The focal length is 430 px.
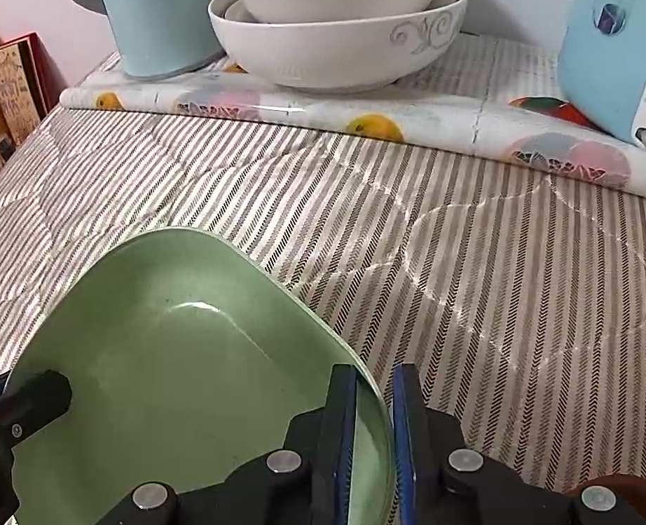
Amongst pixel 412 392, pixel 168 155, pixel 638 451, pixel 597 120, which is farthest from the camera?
pixel 168 155

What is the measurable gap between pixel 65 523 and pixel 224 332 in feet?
0.363

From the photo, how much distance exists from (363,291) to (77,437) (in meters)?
0.154

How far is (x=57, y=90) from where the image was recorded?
0.640 m

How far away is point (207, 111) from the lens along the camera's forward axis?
0.304 meters

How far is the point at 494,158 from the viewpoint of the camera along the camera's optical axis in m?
0.244

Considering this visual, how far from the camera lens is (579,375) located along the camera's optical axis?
0.171 m

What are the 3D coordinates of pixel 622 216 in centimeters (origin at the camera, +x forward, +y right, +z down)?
(21.6, 18.2, -2.9)

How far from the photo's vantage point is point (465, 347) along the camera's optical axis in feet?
0.621

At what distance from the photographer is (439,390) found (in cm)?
18.0

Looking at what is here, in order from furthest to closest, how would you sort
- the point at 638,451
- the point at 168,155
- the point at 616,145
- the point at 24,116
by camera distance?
the point at 24,116, the point at 168,155, the point at 616,145, the point at 638,451

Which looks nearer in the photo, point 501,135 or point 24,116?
point 501,135

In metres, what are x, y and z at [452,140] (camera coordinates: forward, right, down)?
(0.247, 0.078, -0.075)

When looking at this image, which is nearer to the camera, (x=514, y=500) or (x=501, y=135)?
(x=514, y=500)

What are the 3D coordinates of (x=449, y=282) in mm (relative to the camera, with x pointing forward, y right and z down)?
(210, 64, 10)

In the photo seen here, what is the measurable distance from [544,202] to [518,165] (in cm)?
3.3

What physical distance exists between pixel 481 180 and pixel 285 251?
0.409 feet

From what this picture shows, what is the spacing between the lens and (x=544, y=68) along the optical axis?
31.4 centimetres

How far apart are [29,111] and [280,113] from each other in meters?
0.626

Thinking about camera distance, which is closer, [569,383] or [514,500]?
[514,500]

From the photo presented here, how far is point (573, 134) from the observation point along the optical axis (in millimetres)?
222

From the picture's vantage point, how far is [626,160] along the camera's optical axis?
0.681 feet

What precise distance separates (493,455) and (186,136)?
29.1 centimetres
